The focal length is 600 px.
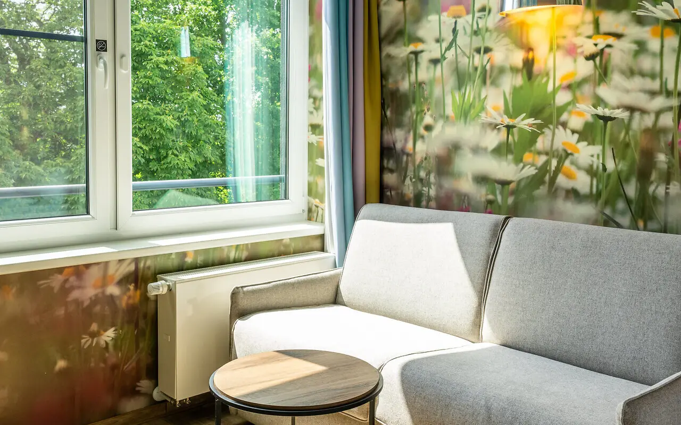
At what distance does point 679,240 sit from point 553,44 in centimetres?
98

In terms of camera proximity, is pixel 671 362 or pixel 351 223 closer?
pixel 671 362

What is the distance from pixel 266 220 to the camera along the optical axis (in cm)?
323

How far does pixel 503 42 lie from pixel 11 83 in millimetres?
2039

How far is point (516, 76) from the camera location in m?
2.63

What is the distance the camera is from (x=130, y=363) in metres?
2.58

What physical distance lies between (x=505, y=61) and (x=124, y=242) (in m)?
1.85

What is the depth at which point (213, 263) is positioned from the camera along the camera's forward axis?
2.81 metres

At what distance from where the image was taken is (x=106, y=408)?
2516mm

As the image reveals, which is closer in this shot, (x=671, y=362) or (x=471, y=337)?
(x=671, y=362)

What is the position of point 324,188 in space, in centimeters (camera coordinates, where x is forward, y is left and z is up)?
(331, 9, 13)

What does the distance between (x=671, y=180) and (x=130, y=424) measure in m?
2.35

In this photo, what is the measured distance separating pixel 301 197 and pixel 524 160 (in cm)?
129

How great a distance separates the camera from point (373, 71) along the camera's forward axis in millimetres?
3158

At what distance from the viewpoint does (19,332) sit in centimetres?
224

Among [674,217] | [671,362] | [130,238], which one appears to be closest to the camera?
[671,362]

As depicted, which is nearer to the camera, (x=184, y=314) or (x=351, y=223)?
(x=184, y=314)

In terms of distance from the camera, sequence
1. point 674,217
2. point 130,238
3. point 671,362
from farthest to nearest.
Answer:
point 130,238 → point 674,217 → point 671,362

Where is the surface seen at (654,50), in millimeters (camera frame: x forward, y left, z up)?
(2211, -1148, 593)

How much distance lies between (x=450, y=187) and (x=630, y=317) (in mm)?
1166

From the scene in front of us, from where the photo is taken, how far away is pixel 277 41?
3.26 m

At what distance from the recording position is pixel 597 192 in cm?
240

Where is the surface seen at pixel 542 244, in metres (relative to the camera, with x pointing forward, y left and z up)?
(2.21, -0.74, -0.12)
